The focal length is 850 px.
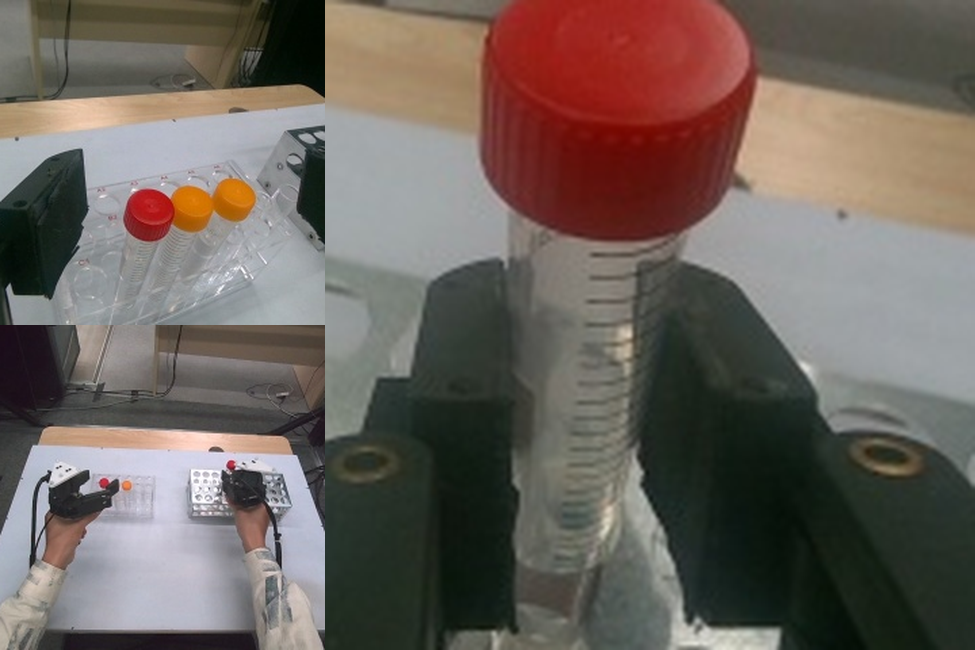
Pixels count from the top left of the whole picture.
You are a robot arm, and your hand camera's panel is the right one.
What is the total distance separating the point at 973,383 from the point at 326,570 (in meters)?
0.229

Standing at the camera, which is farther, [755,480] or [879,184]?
[879,184]

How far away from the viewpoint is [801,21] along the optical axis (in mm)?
1781

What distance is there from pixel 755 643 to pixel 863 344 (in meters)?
0.156

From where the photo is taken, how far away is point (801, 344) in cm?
25.3

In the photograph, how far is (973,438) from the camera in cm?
14.7

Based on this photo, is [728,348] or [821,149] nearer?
[728,348]

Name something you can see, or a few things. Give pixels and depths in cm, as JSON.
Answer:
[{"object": "red cap", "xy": [618, 68], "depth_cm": 5.7}]

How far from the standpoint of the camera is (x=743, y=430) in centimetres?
7.6

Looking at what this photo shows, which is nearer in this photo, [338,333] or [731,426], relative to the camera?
[731,426]

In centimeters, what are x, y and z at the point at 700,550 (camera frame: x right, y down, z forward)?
(0.4, 2.1, 8.1)

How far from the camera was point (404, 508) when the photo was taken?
0.206ft

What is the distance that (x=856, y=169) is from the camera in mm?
346

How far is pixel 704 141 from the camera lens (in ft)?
0.187

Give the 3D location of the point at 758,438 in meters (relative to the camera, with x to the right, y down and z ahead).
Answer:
(0.009, 0.010, 0.077)

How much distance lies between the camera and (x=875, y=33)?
1.794 meters

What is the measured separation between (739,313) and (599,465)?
0.84 inches
